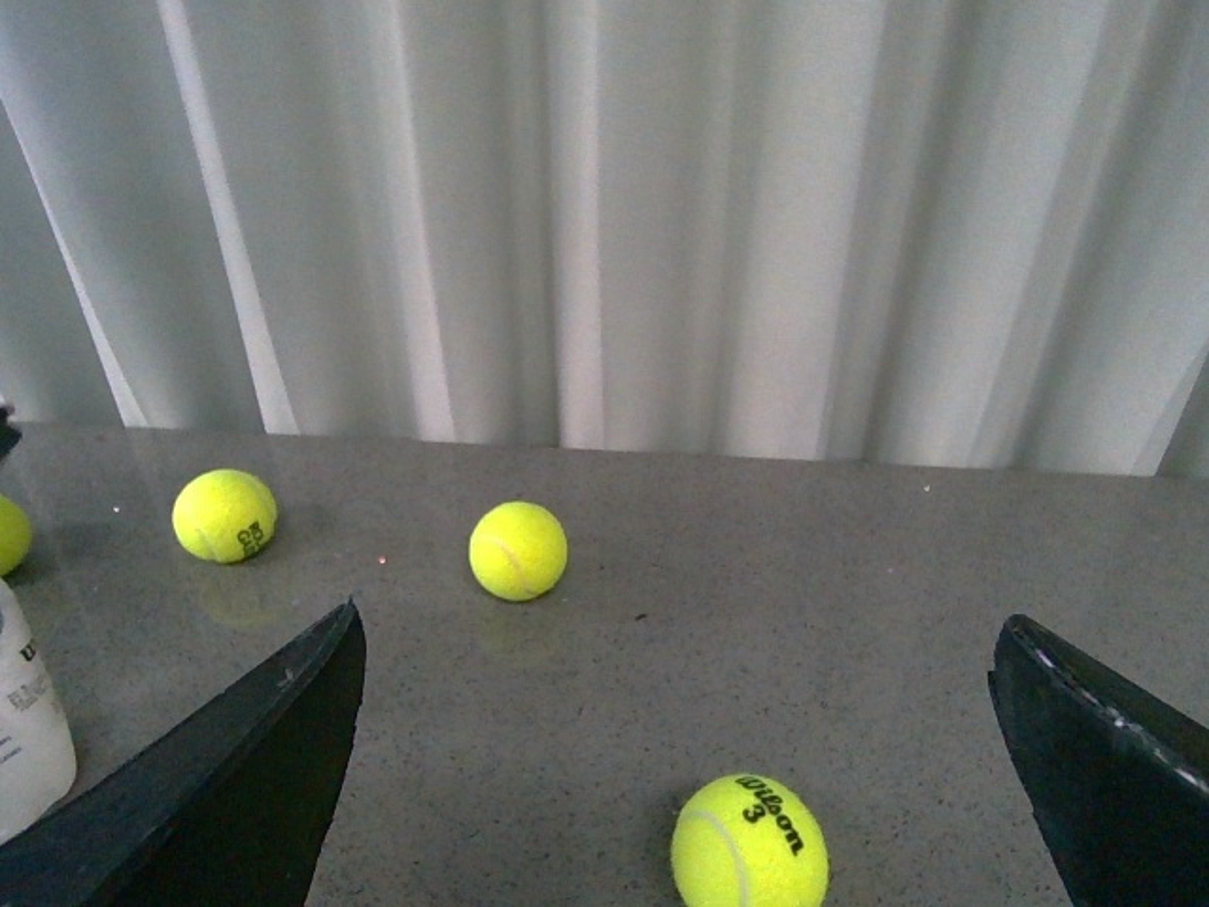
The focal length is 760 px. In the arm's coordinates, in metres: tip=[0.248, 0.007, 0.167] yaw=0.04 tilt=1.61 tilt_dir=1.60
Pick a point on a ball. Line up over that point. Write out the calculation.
Ball: pixel (750, 845)
Spot straight below the gripper: below the image
Error right in the image ≈ 0.045 m
Error up in the image ≈ 0.115 m
Image right, in the arm's axes = (cos(yaw), sin(yaw)) = (cos(0.04), sin(0.04)) = (0.999, 0.040)
Image up, in the arm's axes = (-sin(yaw), cos(yaw)) = (-0.040, 0.999)
Move = error right × image right + error up × image up = 0.045 × (0.999, 0.040) + 0.115 × (-0.040, 0.999) = (0.040, 0.117) m
Goal = tip + move = (0.248, 0.007) + (0.040, 0.117) = (0.288, 0.124) m
Length of the move = √(0.040² + 0.117²) = 0.124 m
Already lined up (within 0.02 m)? 0.124 ≥ 0.02, so no
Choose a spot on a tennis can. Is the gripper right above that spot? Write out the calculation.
Tennis can: pixel (29, 726)
Spot straight below the gripper: below the image
Error right in the image ≈ -0.290 m
Error up in the image ≈ 0.180 m
Image right, in the arm's axes = (cos(yaw), sin(yaw)) = (cos(0.04), sin(0.04)) = (0.999, 0.040)
Image up, in the arm's axes = (-sin(yaw), cos(yaw)) = (-0.040, 0.999)
Move = error right × image right + error up × image up = -0.290 × (0.999, 0.040) + 0.180 × (-0.040, 0.999) = (-0.297, 0.168) m
Goal = tip + move = (0.248, 0.007) + (-0.297, 0.168) = (-0.049, 0.175) m
Length of the move = √((-0.297)² + 0.168²) = 0.341 m
Lined up (within 0.02 m)? 0.341 ≥ 0.02, so no
